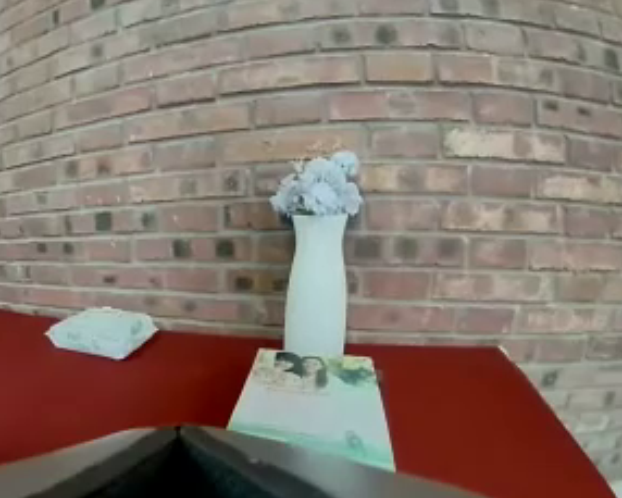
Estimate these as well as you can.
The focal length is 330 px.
Out of the brick wall at pixel (399, 44) and the spot at (144, 418), closest to the camera is the spot at (144, 418).
The spot at (357, 48) appears at a camera distance of 525 mm.
From the lens, the spot at (386, 320) is about 605 mm away.
